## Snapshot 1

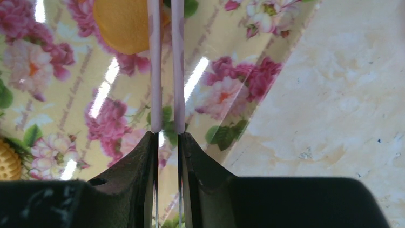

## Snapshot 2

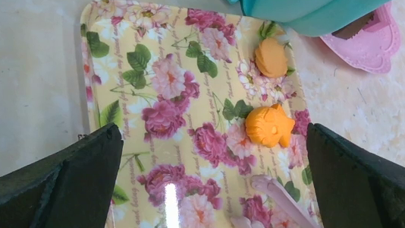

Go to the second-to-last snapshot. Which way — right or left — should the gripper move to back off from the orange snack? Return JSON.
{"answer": "right"}
